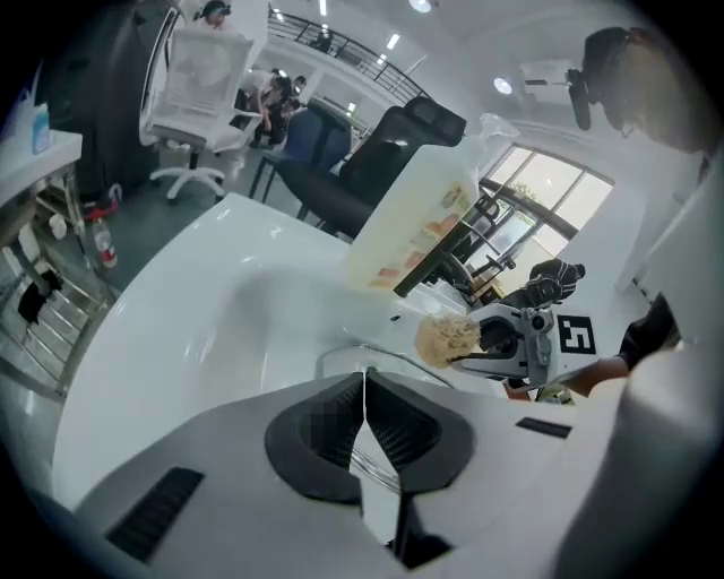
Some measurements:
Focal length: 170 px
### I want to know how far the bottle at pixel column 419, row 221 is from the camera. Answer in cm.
about 19.1 cm

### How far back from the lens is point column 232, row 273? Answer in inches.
about 6.4 in

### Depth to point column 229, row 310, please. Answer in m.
about 0.141 m

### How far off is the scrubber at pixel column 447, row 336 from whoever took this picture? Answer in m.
about 0.168 m

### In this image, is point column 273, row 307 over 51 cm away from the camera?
no

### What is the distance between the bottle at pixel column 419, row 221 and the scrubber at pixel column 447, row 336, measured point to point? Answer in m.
about 0.136 m

